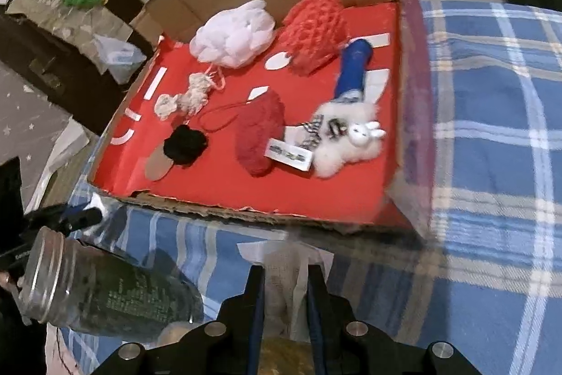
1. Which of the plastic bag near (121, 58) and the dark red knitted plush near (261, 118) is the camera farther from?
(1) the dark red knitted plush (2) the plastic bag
2
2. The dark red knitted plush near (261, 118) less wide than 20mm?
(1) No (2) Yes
1
